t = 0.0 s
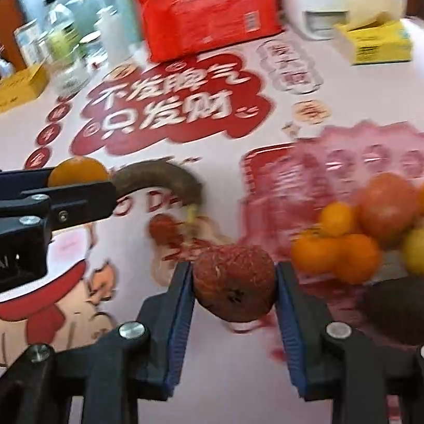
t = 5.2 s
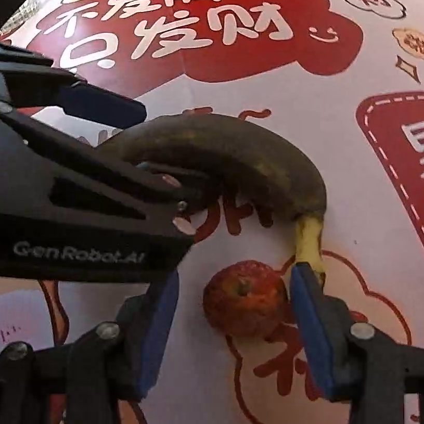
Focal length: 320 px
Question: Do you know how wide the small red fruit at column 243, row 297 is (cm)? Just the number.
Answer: 3.1

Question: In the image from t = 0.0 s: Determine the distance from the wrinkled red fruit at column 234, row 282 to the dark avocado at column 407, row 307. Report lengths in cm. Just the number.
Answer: 16.5

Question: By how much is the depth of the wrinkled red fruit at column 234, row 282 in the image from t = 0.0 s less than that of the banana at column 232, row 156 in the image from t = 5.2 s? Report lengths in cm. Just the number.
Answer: 3.5

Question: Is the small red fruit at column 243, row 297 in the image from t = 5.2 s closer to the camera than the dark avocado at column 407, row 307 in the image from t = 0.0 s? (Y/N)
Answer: Y

